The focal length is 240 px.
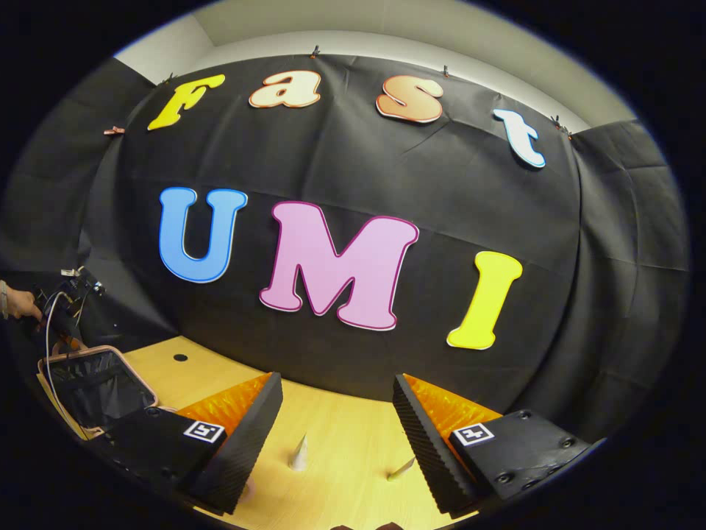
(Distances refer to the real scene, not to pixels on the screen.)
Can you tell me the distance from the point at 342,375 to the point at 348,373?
21 mm

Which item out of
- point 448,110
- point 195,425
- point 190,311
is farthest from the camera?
point 190,311

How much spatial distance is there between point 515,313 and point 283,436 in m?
0.732

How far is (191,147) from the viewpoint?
0.519m

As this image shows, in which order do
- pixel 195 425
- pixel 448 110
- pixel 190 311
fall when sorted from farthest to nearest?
1. pixel 190 311
2. pixel 448 110
3. pixel 195 425

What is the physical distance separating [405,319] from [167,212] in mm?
783

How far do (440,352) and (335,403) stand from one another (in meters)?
0.368

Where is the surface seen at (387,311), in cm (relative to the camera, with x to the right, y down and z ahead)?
(8.7, 12.7, 56.1)

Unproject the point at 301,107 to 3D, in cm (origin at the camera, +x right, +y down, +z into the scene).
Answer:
(-14.0, -53.2, 53.3)

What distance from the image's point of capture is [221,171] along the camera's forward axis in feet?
1.762

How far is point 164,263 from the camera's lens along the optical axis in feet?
1.884

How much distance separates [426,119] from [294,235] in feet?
1.721

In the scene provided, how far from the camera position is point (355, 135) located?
0.534 m

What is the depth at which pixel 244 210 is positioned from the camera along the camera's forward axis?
553 mm

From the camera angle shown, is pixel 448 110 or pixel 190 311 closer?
pixel 448 110

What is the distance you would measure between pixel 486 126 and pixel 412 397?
0.784 m

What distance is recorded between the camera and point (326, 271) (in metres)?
0.558

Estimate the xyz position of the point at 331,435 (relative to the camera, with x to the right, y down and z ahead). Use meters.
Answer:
(-0.047, 0.503, 0.457)

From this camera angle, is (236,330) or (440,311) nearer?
(440,311)

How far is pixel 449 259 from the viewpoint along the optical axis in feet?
1.782

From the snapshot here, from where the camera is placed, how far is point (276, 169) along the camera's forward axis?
1.786ft

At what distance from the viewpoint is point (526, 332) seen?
551mm
